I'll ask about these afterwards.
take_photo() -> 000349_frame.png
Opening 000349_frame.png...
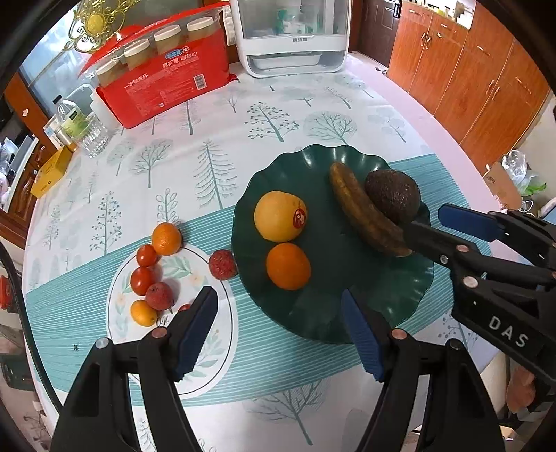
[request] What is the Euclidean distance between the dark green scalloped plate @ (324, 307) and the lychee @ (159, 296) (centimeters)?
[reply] 18.0 centimeters
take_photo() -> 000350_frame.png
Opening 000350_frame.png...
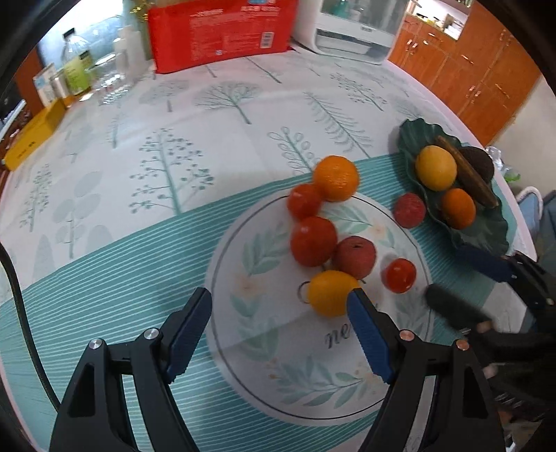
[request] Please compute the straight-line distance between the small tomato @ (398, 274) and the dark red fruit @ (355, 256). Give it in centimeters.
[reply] 4.3 centimeters
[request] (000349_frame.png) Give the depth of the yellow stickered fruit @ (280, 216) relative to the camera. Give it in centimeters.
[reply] 20.6 centimeters
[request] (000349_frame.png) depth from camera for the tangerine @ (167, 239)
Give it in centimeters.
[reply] 22.7 centimeters
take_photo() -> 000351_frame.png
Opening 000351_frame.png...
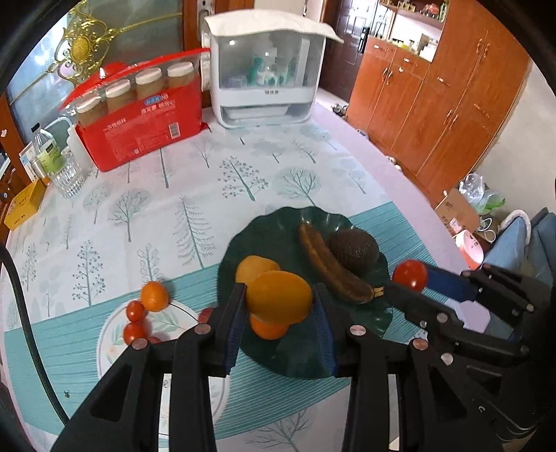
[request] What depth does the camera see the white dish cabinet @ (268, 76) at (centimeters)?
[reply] 38.6 centimeters
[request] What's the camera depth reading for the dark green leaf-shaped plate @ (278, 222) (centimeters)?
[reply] 31.7 centimeters
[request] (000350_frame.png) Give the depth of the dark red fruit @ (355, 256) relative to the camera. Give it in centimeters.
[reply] 14.0 centimeters
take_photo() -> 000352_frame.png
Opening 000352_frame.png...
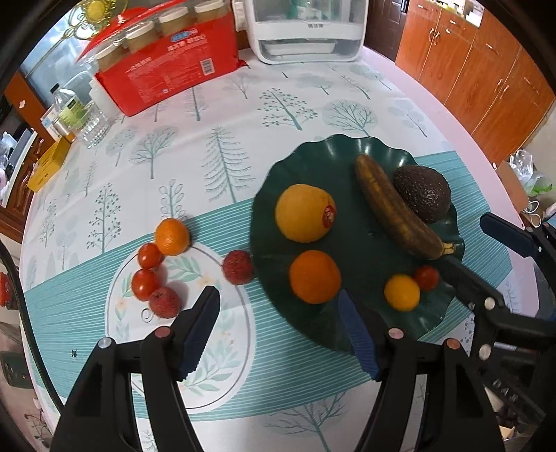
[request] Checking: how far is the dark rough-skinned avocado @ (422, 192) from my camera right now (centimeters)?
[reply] 17.6 centimeters
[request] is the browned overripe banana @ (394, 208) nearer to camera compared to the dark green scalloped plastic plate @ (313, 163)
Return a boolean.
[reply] True
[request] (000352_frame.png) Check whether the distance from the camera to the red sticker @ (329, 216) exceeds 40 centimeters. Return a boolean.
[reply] False
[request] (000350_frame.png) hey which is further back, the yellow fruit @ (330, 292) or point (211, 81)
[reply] Point (211, 81)
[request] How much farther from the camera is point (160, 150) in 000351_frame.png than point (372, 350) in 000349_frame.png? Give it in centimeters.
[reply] 35.0 centimeters
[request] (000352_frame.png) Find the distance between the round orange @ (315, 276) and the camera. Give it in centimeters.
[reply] 16.5 centimeters
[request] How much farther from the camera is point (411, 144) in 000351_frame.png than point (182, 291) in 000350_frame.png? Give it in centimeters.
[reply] 131.2 centimeters
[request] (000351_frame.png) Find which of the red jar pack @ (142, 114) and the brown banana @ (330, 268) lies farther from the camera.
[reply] The red jar pack
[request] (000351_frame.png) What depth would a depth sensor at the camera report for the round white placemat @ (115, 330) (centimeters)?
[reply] 21.9 centimeters
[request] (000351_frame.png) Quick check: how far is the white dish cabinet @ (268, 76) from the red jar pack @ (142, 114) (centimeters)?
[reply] 28.6 centimeters
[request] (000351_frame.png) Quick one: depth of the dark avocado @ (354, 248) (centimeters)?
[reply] 26.6 centimeters
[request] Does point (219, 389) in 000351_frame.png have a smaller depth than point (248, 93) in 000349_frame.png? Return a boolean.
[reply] True
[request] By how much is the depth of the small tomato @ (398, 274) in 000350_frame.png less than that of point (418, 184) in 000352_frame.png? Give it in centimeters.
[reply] 3.5 centimeters
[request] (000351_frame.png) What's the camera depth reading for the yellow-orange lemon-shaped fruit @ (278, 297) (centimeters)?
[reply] 10.6 centimeters
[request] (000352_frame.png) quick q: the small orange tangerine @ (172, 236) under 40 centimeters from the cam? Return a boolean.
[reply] True
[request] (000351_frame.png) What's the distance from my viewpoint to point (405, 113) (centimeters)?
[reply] 136.3 centimeters
